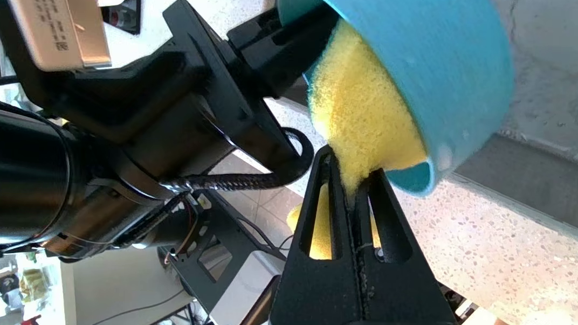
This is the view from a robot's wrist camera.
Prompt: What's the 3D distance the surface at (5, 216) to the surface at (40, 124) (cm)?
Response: 4.5 cm

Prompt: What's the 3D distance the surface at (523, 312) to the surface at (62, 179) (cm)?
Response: 35.3 cm

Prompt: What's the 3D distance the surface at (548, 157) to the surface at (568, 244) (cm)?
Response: 21.5 cm

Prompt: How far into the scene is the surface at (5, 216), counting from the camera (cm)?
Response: 16.6 cm

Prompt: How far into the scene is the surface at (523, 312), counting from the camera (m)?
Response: 0.282 m

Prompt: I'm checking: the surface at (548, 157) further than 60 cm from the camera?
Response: no

